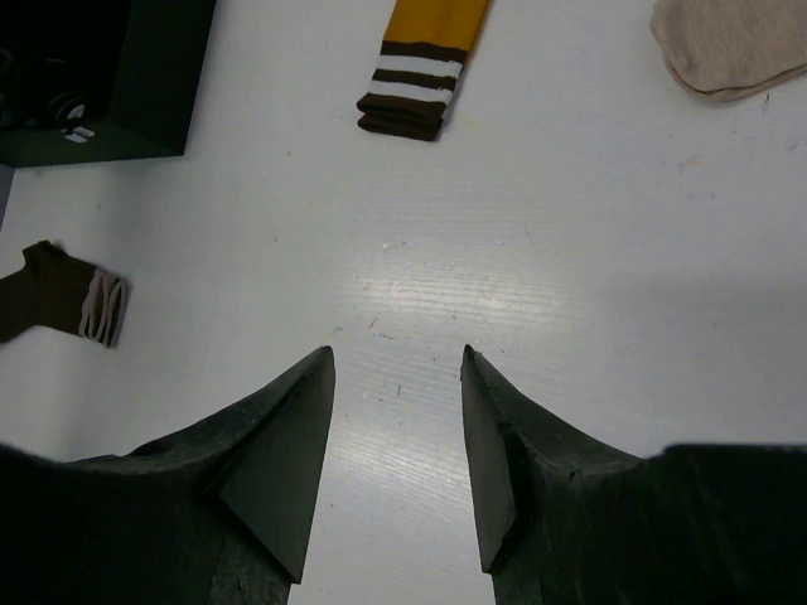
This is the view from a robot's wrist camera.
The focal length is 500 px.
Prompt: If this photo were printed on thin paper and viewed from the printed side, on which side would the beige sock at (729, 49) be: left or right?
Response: right

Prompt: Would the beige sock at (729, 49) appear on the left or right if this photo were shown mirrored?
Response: left

